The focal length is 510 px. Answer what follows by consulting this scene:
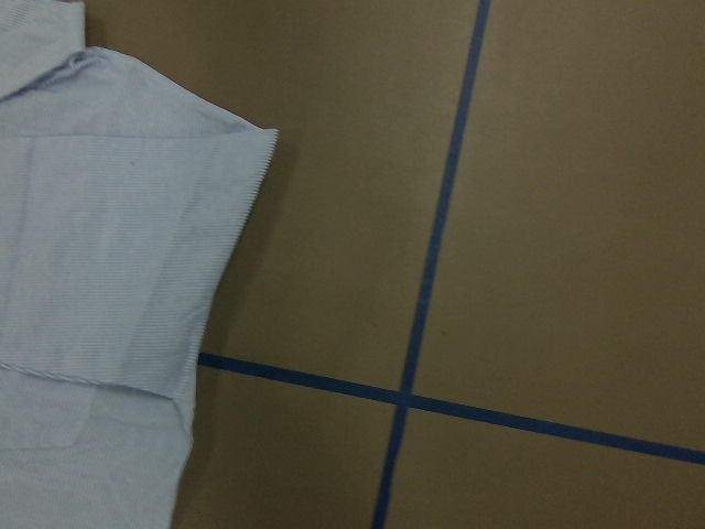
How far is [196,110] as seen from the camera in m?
0.423

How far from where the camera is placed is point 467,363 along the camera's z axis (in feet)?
1.318

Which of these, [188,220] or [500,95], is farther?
[500,95]

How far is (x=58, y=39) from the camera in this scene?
42.6 centimetres

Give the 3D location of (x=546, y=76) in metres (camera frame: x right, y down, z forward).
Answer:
(0.168, -0.162, 0.442)

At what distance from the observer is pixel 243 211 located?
16.06 inches

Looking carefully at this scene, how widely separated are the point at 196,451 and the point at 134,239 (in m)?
0.170

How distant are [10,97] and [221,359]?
27.8 cm

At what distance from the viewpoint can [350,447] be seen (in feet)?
1.272

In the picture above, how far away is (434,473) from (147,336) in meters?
0.242

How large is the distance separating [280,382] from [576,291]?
0.249 metres

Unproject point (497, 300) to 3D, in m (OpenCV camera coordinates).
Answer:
(0.116, 0.030, 0.411)

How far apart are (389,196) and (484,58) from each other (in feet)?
0.492

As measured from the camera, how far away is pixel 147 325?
38.8cm

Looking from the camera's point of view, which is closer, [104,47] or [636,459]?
[636,459]

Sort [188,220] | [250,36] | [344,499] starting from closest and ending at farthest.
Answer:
[344,499] → [188,220] → [250,36]

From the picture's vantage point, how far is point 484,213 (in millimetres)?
421

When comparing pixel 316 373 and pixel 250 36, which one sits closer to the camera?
pixel 316 373

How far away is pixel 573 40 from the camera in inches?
17.65

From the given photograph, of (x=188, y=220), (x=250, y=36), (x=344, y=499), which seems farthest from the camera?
(x=250, y=36)

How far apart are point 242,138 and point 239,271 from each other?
0.363 feet

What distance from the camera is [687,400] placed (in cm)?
40.6

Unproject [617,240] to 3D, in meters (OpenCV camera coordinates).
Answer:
(0.219, -0.018, 0.423)
